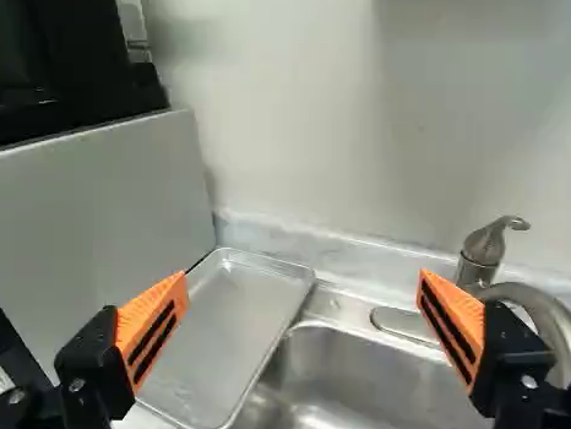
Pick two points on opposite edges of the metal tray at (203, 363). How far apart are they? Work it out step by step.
Physical size ≈ 31.6 cm
Edges: (171, 423), (262, 256)
Size in pixels = sqrt((262 - 171)^2 + (423 - 256)^2) = 190 px
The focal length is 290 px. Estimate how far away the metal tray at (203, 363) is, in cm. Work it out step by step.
Distance = focal length * physical size / size in pixels = 290 * 31.6 / 190 = 48.2 cm
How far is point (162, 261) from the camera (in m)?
0.495
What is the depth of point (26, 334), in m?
0.319
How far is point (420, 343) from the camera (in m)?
0.440
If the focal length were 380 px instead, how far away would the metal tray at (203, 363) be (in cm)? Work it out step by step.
Distance = focal length * physical size / size in pixels = 380 * 31.6 / 190 = 63.2 cm
